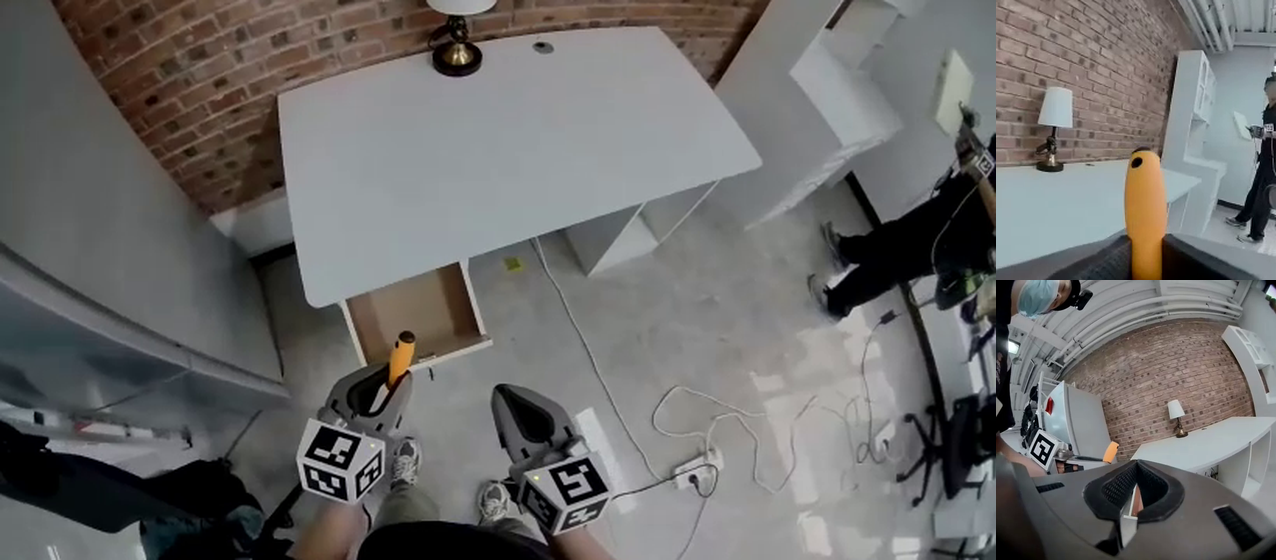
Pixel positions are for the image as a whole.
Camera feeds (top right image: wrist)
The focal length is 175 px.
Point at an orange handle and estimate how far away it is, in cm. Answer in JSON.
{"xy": [1144, 223], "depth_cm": 9.9}
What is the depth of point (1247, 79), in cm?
251.0
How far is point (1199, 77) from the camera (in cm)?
170.7
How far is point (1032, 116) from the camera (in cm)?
75.9
